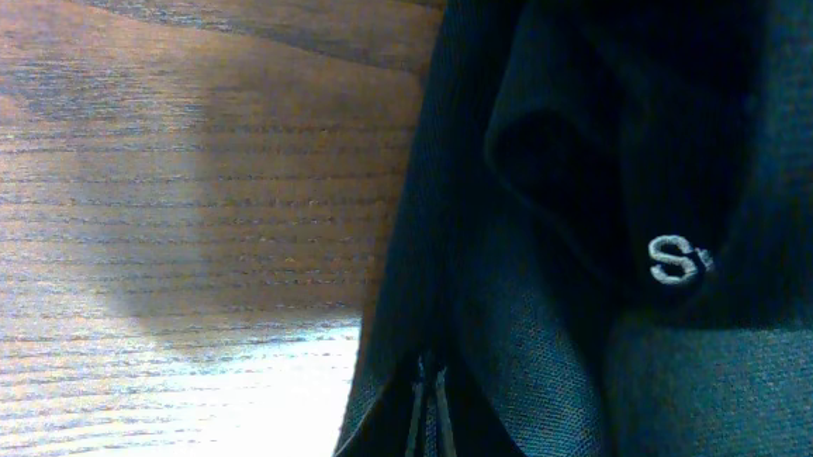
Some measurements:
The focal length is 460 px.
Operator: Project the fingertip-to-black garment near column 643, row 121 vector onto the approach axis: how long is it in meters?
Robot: 0.037 metres.
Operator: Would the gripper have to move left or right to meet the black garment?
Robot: Right.
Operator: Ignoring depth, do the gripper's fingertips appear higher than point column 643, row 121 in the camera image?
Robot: No.
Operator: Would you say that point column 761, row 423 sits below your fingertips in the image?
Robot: Yes.
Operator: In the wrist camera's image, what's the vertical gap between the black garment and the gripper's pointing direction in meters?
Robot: Up by 0.044 metres.
